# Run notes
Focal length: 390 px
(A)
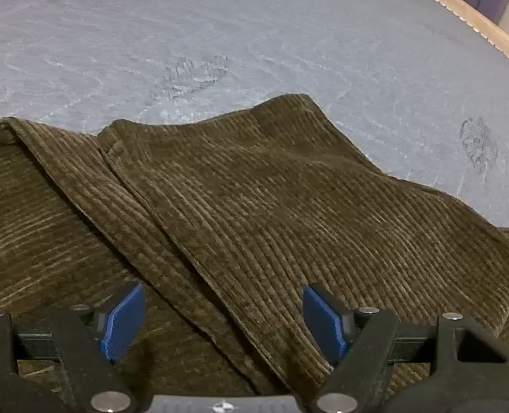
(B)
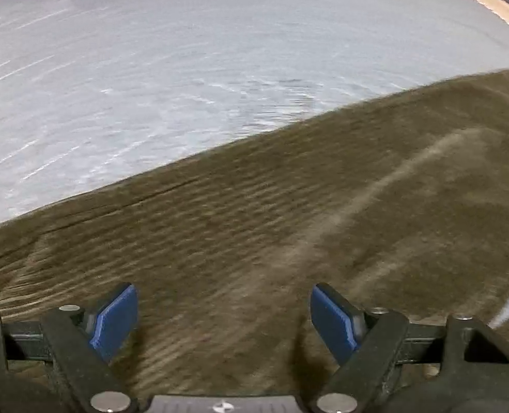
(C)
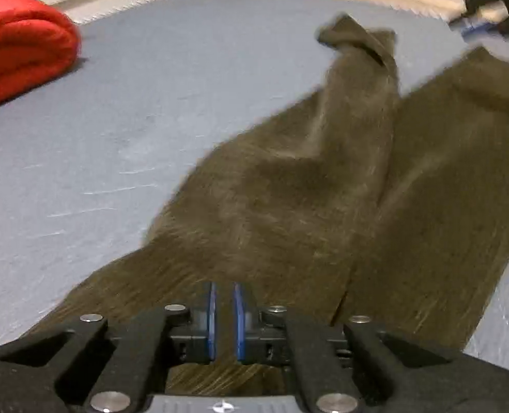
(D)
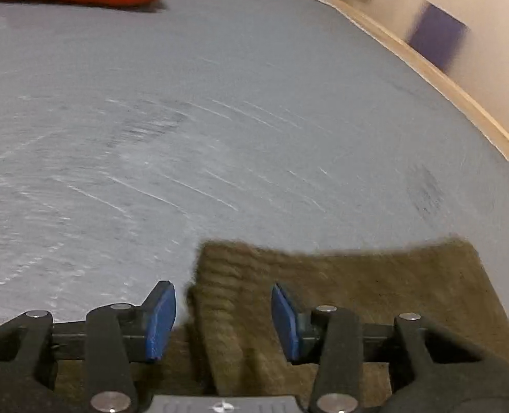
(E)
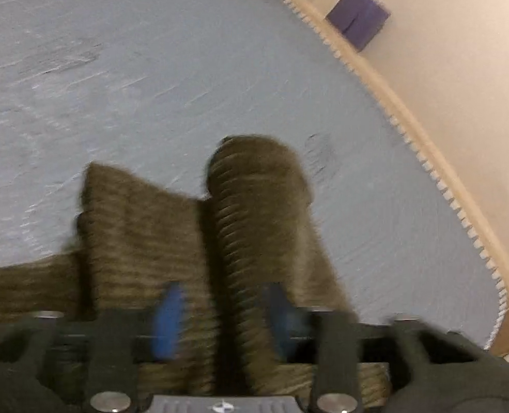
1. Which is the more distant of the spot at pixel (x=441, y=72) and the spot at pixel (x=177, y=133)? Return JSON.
{"estimate": "spot at pixel (x=441, y=72)"}
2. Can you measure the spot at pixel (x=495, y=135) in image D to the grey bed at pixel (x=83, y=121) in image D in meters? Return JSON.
{"estimate_m": 1.026}
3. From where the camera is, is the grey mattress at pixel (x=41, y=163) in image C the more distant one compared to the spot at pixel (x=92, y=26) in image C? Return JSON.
{"estimate": false}
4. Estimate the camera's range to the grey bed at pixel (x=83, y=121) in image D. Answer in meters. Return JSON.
{"estimate_m": 0.396}
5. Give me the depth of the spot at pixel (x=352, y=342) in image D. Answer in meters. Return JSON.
{"estimate_m": 0.086}
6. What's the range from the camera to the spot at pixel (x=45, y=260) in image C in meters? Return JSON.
{"estimate_m": 0.382}
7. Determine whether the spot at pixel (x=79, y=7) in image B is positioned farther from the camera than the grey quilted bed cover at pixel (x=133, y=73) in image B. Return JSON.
{"estimate": true}
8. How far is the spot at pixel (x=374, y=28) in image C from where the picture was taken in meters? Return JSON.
{"estimate_m": 0.913}
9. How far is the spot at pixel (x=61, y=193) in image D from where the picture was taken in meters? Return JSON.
{"estimate_m": 0.314}
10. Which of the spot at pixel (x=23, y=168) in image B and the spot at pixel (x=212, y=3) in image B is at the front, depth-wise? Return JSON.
{"estimate": "spot at pixel (x=23, y=168) in image B"}
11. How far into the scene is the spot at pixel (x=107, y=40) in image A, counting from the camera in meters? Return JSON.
{"estimate_m": 0.461}
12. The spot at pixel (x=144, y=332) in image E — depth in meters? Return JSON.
{"estimate_m": 0.090}
